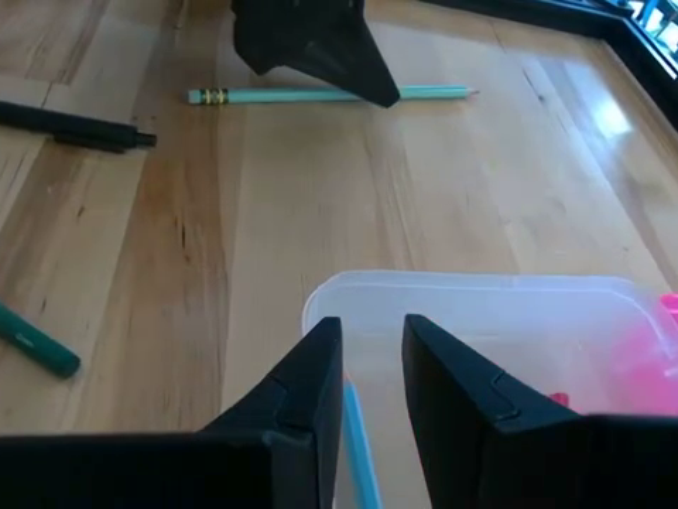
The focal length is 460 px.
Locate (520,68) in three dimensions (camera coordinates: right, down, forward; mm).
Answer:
(137, -141, 351)

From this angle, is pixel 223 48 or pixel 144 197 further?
pixel 223 48

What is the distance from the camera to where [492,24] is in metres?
0.39

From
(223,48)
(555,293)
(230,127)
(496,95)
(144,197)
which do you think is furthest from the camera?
(496,95)

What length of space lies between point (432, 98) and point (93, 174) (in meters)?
0.20

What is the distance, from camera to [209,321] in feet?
0.55

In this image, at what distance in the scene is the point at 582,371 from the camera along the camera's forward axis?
7.38 inches

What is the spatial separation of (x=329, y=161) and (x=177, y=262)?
96 millimetres

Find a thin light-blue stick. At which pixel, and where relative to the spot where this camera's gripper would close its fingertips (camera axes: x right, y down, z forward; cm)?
(358, 441), offset (-0.1, 4.2, 3.9)

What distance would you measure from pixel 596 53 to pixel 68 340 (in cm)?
45.2

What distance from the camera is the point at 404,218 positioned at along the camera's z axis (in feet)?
0.73

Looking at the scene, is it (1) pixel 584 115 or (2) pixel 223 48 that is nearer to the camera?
(2) pixel 223 48

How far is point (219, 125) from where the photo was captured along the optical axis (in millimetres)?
232

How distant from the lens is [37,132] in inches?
7.88

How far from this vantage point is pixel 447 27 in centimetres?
36.3

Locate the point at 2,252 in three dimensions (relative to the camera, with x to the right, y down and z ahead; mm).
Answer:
(-123, -1, 163)

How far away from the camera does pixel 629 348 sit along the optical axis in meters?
0.18

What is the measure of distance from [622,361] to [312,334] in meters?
0.15
